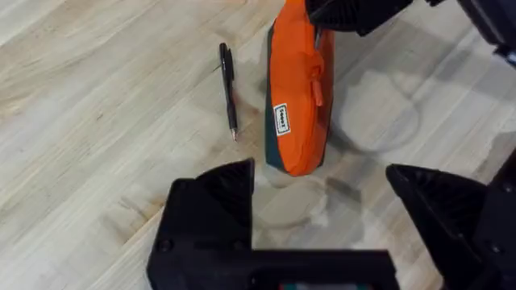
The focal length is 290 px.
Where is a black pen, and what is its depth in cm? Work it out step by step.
Location: (226, 57)
Edges: (224, 43), (235, 141)
Apparent span = √((235 − 224)² + (141 − 43)²) = 99 px
True span ≈ 14.1 cm
Depth = focal length × true span ÷ apparent span = 290 × 14.1 ÷ 99 = 41.3 cm
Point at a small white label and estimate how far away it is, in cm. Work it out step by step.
Location: (280, 109)
Edges: (280, 104), (283, 134)
Apparent span = √((283 − 280)² + (134 − 104)²) = 30 px
True span ≈ 3.7 cm
Depth = focal length × true span ÷ apparent span = 290 × 3.7 ÷ 30 = 35.8 cm
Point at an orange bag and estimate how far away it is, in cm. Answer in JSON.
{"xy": [300, 73], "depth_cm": 32.2}
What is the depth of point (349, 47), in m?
0.435
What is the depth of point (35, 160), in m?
0.371
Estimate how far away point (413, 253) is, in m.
0.371
